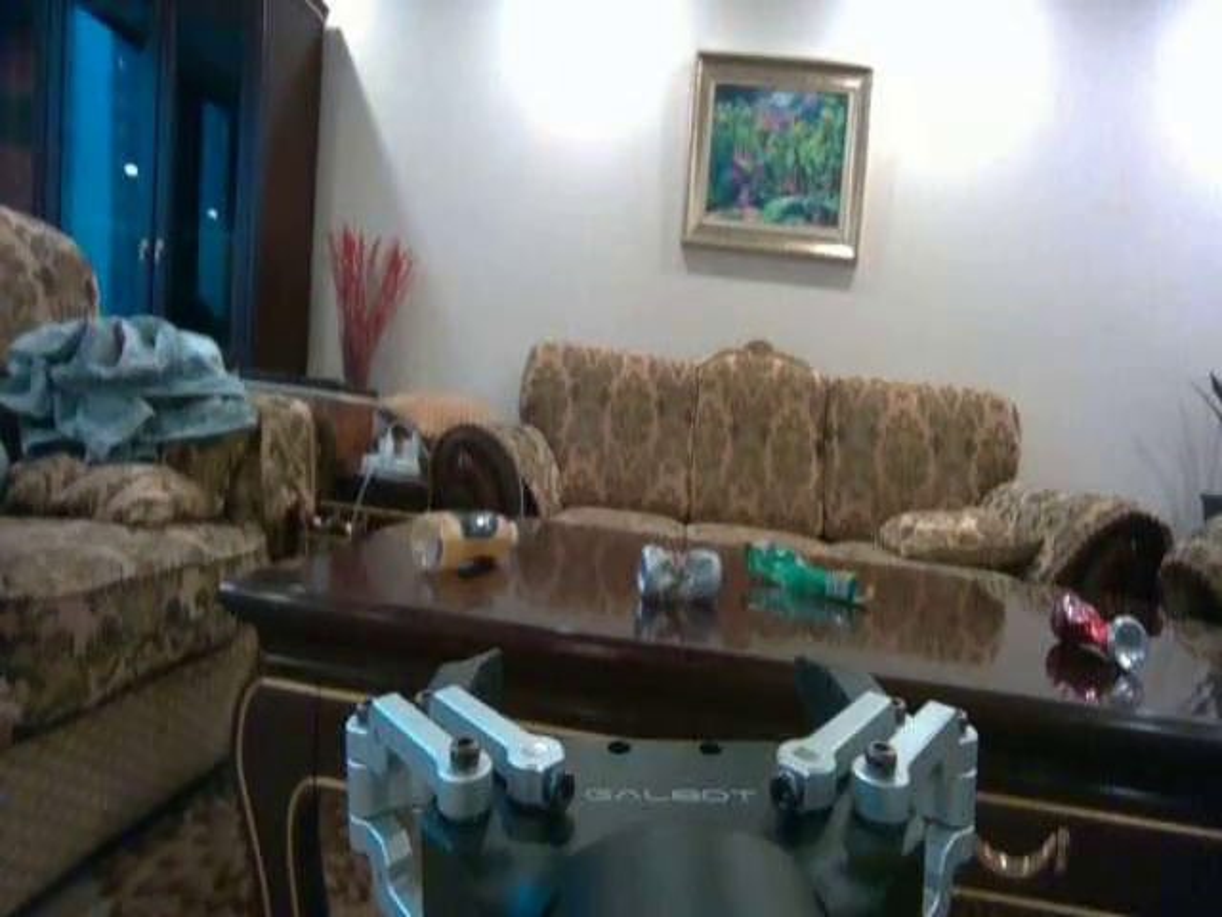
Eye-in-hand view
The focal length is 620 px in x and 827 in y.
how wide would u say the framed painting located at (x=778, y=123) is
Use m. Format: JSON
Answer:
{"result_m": 0.780}
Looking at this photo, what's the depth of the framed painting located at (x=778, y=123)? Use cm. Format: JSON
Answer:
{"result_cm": 282.0}
